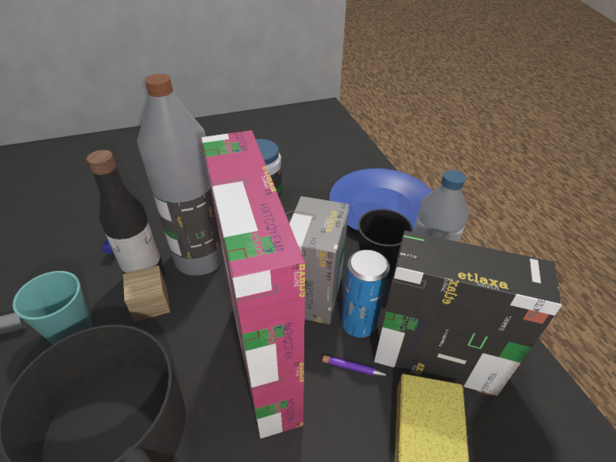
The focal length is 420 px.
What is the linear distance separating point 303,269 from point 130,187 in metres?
0.66

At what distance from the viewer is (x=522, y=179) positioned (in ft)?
6.33

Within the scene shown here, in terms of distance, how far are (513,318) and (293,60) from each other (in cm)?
84.2

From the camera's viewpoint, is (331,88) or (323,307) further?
(331,88)

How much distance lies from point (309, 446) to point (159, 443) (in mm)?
171

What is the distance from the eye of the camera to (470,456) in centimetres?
48.9

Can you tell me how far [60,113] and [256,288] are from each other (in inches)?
34.97

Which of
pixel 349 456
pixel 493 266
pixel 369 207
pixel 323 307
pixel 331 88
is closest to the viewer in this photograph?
pixel 493 266

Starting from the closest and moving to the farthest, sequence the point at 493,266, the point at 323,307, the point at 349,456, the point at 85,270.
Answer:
the point at 493,266
the point at 349,456
the point at 323,307
the point at 85,270

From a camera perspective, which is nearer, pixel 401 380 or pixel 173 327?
pixel 401 380

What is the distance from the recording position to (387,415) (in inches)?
20.57

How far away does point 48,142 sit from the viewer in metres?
0.97

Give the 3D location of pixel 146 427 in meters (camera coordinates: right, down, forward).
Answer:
(-0.195, 0.238, 0.504)

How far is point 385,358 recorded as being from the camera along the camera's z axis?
1.830ft

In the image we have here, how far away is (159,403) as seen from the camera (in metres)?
0.53

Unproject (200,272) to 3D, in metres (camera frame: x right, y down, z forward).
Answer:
(-0.175, 0.069, 0.682)

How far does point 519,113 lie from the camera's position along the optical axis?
94.09 inches

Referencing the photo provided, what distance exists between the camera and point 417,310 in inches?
18.66

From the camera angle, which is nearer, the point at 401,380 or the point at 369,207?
the point at 401,380

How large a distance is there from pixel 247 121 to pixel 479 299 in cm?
78.5

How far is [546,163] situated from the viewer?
2024mm

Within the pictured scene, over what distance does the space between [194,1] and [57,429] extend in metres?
0.83

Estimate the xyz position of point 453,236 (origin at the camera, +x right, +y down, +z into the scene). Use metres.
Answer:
(0.212, 0.008, 0.610)
